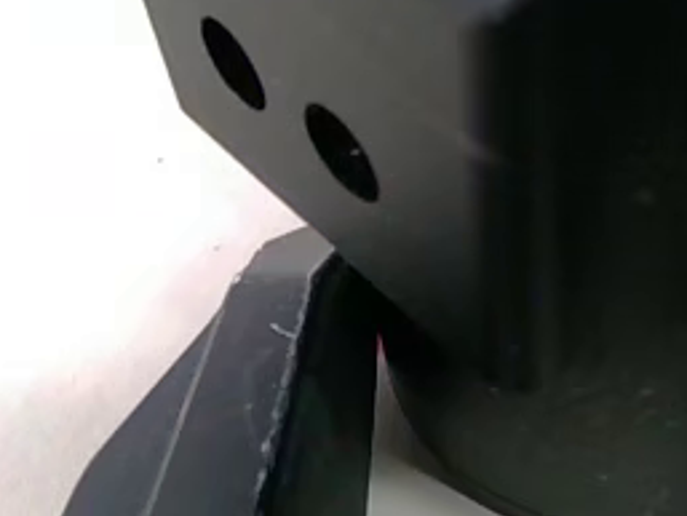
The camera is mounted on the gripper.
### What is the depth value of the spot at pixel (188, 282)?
0.110 m.

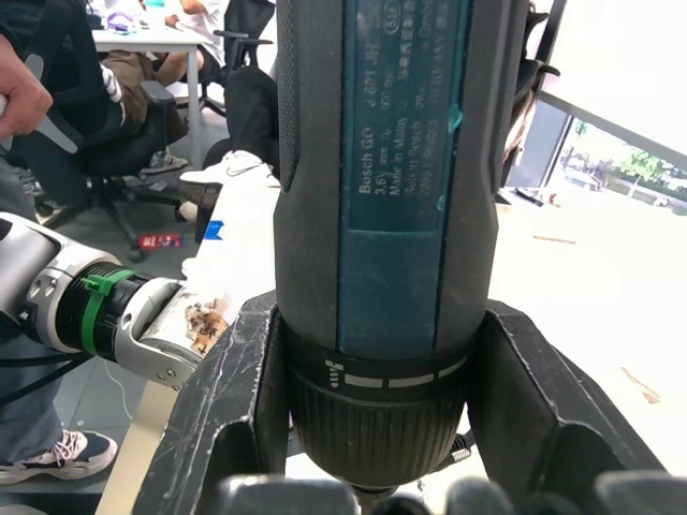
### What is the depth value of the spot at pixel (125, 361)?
0.237 m.

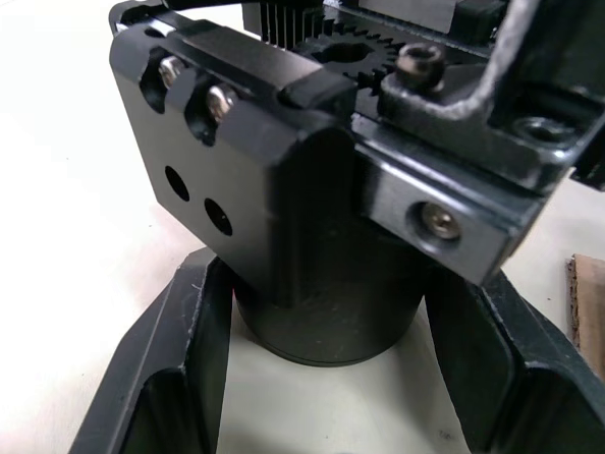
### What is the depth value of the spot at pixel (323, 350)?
0.076 m.

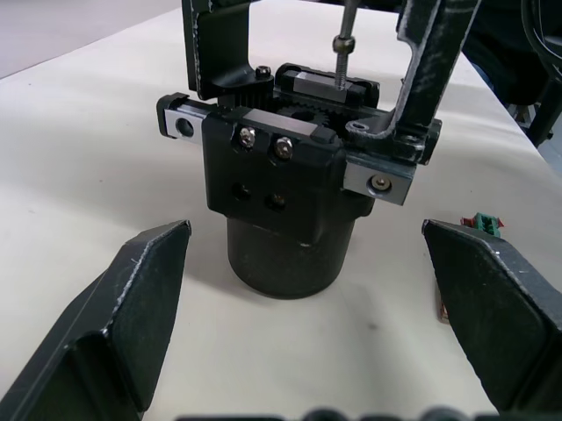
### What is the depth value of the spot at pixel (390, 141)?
0.083 m.

